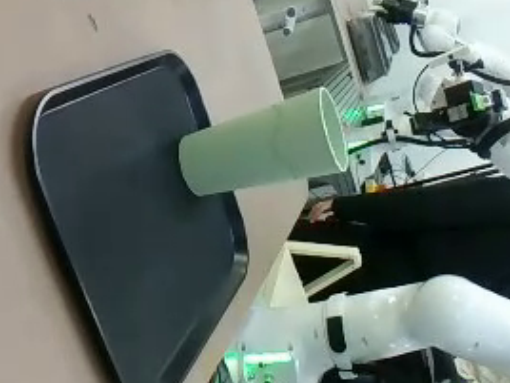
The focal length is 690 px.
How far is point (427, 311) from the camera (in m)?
0.968
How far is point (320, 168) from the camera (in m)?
0.665
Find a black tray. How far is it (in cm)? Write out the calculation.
Location: (155, 256)
Opposite edges: (94, 75), (192, 363)
Size in pixels = sqrt((192 - 94)^2 + (363 - 75)^2) = 304 px
Real size ≈ 26.3 cm
Depth = focal length * real size / size in pixels = 690 * 26.3 / 304 = 59.7 cm
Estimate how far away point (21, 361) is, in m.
0.404
